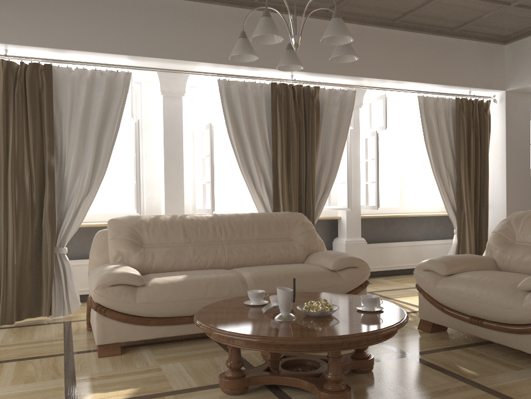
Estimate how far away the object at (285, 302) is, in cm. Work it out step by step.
Endpoints: (285, 286), (285, 321)
Actual span ≈ 18.0 cm
Apparent span = 321 - 286 = 35 px
Focal length ≈ 510 px
Distance = focal length × actual span / apparent span = 510 × 18.0 / 35 = 262.3 cm
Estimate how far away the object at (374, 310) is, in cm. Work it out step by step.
Endpoints: (356, 308), (383, 309)
Actual span ≈ 15.0 cm
Apparent span = √((383 - 356)² + (309 - 308)²) = 27 px
Distance = focal length × actual span / apparent span = 510 × 15.0 / 27 = 283.3 cm
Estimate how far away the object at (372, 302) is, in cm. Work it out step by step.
Endpoints: (361, 302), (381, 302)
Actual span ≈ 11.0 cm
Apparent span = 381 - 361 = 20 px
Distance = focal length × actual span / apparent span = 510 × 11.0 / 20 = 280.5 cm
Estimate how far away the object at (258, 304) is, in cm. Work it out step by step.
Endpoints: (243, 302), (269, 302)
Actual span ≈ 15.4 cm
Apparent span = 269 - 243 = 26 px
Distance = focal length × actual span / apparent span = 510 × 15.4 / 26 = 302.1 cm
